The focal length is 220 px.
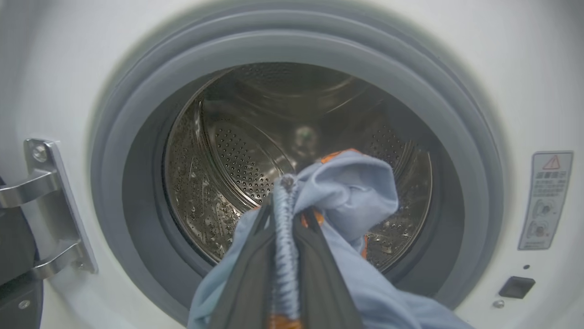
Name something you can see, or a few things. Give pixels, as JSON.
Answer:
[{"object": "metal hinge", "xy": [41, 205]}, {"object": "washing machine door", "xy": [13, 260]}, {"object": "open steel drum", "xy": [237, 155]}]

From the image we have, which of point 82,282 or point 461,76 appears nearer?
point 461,76

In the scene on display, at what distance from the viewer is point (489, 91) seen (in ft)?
0.403

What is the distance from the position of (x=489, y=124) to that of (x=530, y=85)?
0.098 ft

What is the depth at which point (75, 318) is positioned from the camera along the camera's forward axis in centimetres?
18.8

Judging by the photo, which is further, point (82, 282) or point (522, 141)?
point (82, 282)

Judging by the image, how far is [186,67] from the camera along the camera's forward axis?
0.121 metres

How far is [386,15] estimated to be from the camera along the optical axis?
0.107 m

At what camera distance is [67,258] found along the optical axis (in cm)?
17.1

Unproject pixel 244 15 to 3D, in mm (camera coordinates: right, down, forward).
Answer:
(-22, -70, 108)

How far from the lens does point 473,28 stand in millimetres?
109

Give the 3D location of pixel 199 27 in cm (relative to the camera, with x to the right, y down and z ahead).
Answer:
(-4.5, -6.6, 11.1)

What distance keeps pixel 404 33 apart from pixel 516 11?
0.055m

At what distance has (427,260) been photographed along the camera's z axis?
174 mm

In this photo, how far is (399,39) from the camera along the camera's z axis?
0.364 feet
